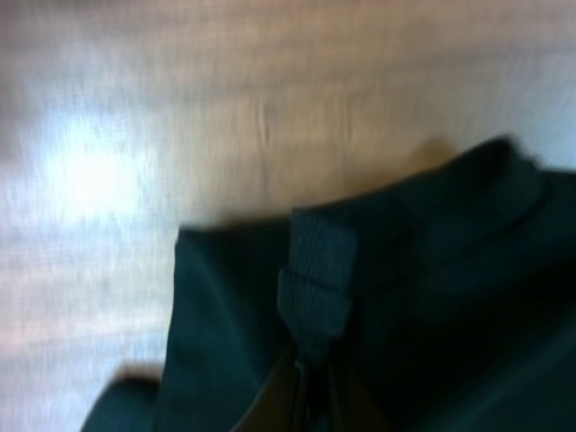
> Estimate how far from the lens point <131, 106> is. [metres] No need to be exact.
The camera is 0.17m from point <131, 106>.
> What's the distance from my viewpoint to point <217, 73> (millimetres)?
About 167mm from the camera.
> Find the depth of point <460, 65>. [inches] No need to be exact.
It's about 7in away.
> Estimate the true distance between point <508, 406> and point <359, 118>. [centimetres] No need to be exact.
They're about 15cm apart.
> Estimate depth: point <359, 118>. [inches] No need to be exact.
The camera is 7in from point <359, 118>.
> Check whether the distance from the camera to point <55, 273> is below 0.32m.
Yes.
